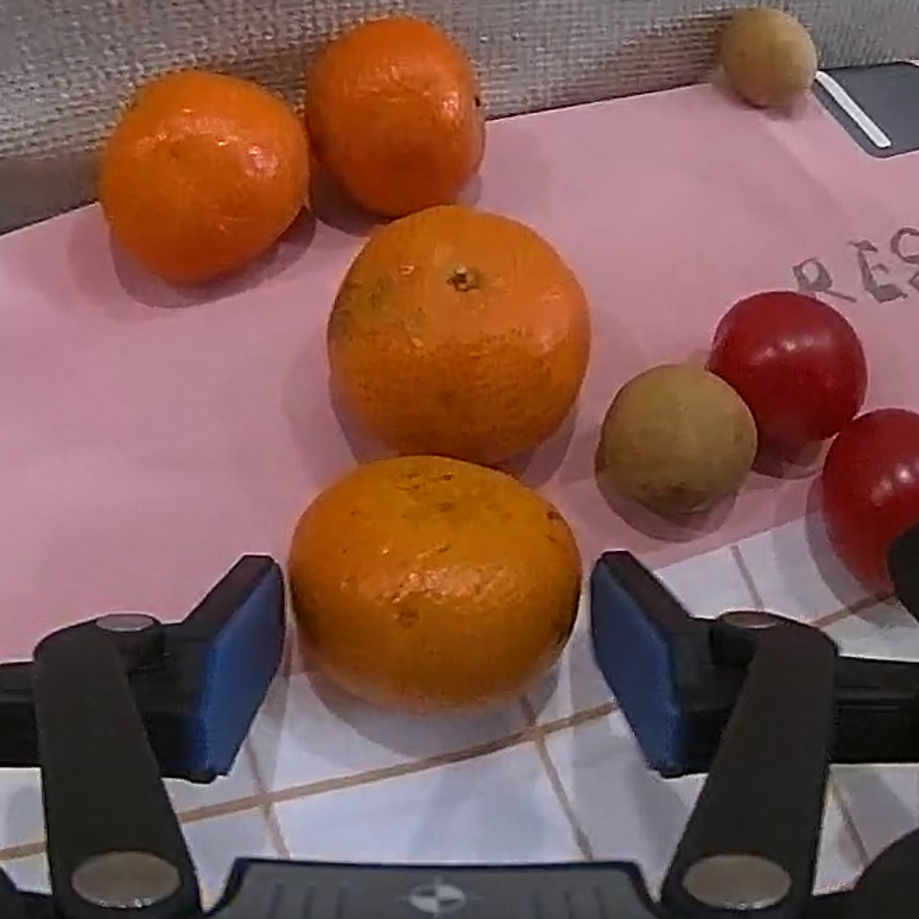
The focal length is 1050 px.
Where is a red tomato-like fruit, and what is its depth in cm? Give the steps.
Pixel: (781, 352)
Opposite edges: (746, 298), (838, 432)
Size in pixels = sqrt((838 - 746)^2 + (432 - 298)^2) = 163 px
Real size ≈ 3.1 cm
Distance from the camera = focal length * real size / size in pixels = 1050 * 3.1 / 163 = 20.0 cm
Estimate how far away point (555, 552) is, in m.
0.143
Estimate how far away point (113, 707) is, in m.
0.084
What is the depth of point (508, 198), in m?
0.239
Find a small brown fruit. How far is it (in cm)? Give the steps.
Pixel: (674, 434)
Opposite edges: (613, 401), (743, 479)
Size in pixels = sqrt((743 - 613)^2 + (479 - 401)^2) = 152 px
Real size ≈ 2.8 cm
Distance from the camera = focal length * real size / size in pixels = 1050 * 2.8 / 152 = 19.3 cm
